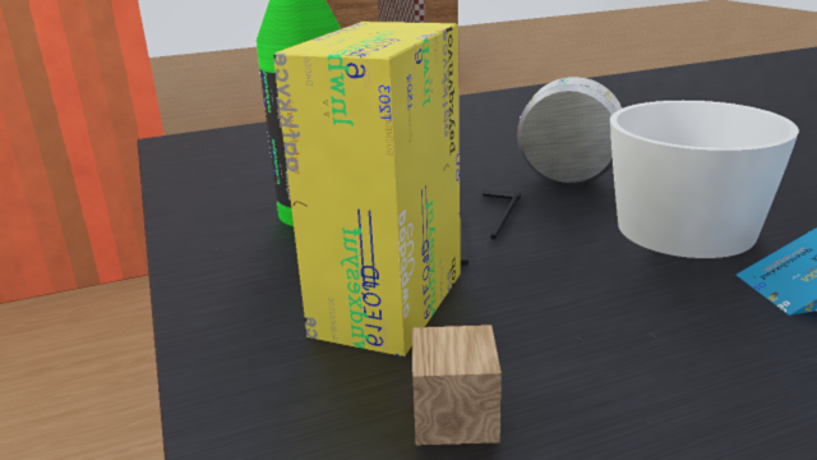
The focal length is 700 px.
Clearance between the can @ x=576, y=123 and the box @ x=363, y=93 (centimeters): 17.1 cm
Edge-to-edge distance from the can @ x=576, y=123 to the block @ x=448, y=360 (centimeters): 28.0 cm
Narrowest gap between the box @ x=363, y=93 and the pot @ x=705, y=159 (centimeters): 11.7 cm
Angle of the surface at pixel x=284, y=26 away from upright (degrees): 26 deg
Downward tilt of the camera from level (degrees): 25 deg
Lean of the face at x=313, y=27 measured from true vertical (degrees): 26 deg
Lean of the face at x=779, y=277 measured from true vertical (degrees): 63 deg
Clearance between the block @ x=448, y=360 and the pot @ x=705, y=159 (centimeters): 18.2 cm
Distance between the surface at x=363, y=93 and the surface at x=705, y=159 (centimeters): 22.6 cm
